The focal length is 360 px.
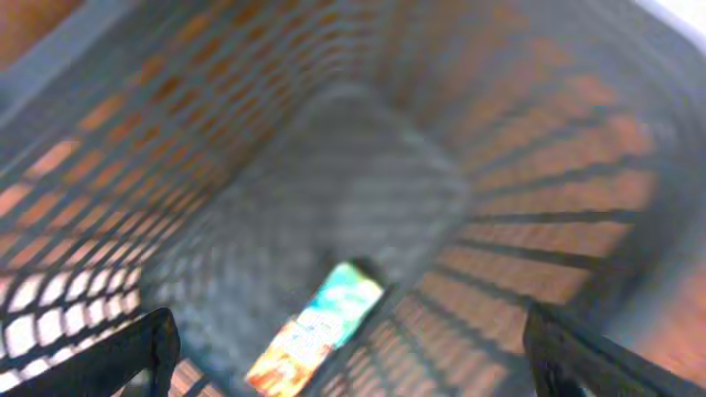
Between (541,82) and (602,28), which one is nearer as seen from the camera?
(602,28)

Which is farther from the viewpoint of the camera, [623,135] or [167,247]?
[167,247]

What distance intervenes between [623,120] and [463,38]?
0.486 ft

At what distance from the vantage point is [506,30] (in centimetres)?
30.1

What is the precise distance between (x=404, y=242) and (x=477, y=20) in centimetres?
23.5

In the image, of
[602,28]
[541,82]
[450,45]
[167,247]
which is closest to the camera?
[602,28]

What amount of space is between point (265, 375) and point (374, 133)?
0.291 metres

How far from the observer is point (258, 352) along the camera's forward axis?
0.390m

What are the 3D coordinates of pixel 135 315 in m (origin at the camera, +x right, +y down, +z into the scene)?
(-0.232, 0.123, 0.376)

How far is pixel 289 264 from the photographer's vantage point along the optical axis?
406 millimetres

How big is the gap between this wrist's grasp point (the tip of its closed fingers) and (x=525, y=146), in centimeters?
29.8

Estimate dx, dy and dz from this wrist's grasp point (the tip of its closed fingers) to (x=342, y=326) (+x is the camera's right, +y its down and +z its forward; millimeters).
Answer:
(-12, 105, 295)

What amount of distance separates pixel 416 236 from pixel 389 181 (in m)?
0.071

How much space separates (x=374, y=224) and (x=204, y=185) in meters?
0.187

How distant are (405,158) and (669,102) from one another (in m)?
0.234

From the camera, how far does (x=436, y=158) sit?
40.7cm

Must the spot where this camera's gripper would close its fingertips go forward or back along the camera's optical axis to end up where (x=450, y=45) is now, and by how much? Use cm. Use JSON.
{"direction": "forward", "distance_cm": 23.5}

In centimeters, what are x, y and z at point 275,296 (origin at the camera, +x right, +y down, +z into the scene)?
(-8.8, 10.8, 40.0)

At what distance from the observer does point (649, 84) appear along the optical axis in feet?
0.896

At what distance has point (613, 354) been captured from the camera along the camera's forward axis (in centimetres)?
6.8

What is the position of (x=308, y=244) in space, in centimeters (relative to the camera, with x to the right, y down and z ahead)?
(-5.2, 5.1, 41.0)

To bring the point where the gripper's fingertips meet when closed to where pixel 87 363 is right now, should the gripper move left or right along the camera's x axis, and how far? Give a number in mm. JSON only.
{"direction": "left", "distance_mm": 48}

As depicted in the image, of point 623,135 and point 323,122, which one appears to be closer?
point 623,135

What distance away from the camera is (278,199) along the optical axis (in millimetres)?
413

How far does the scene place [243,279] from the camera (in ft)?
1.316

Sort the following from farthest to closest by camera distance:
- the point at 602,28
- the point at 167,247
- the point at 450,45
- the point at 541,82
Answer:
the point at 167,247
the point at 450,45
the point at 541,82
the point at 602,28

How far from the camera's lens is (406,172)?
41.8 centimetres
